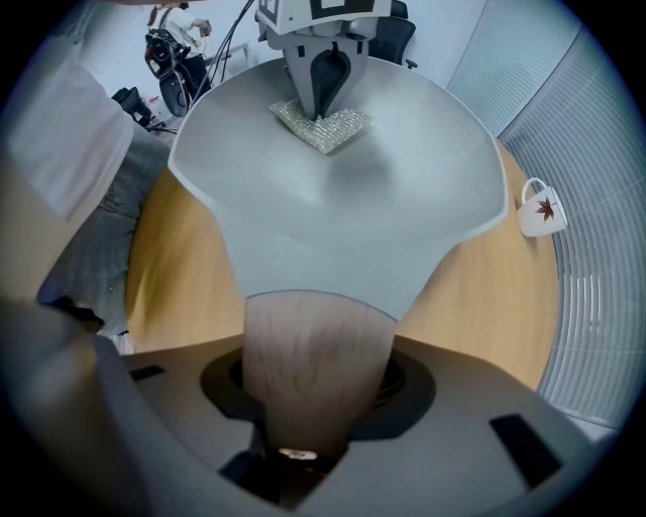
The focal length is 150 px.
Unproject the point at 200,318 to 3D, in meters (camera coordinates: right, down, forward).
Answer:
(-0.141, 0.077, 0.143)

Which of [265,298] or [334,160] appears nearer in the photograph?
[265,298]

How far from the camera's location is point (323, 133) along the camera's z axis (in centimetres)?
16.0

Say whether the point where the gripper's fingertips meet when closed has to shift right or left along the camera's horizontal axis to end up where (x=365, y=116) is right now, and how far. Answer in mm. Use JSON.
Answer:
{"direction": "right", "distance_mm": 68}

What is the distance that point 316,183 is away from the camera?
16.0 cm

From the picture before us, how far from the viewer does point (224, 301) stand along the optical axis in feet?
0.48

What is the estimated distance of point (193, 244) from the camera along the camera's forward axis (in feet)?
0.53

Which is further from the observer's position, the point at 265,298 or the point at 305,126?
the point at 305,126

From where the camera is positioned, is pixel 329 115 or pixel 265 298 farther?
pixel 329 115

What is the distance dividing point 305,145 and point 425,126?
0.17m

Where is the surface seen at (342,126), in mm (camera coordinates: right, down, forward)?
(28, -161, 160)

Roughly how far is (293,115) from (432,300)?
0.28 meters

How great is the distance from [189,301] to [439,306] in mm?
295

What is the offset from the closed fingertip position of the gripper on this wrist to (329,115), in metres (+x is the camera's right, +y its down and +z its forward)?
(0.018, -0.239, 0.058)

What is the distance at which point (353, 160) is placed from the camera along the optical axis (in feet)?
0.55

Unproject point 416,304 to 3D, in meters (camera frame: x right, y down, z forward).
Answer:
(0.101, 0.055, 0.142)

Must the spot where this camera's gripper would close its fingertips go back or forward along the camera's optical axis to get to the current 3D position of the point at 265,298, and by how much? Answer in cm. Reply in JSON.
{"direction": "back", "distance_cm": 3.5}

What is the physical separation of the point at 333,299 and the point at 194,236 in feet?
0.66

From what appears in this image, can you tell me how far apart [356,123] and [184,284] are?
302 mm

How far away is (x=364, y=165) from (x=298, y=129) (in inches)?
3.82

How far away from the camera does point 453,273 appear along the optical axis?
5.83 inches

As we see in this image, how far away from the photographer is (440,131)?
0.13m

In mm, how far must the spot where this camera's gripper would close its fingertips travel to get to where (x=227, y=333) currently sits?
105

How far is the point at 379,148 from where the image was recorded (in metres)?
0.17

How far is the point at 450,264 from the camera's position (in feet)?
0.49
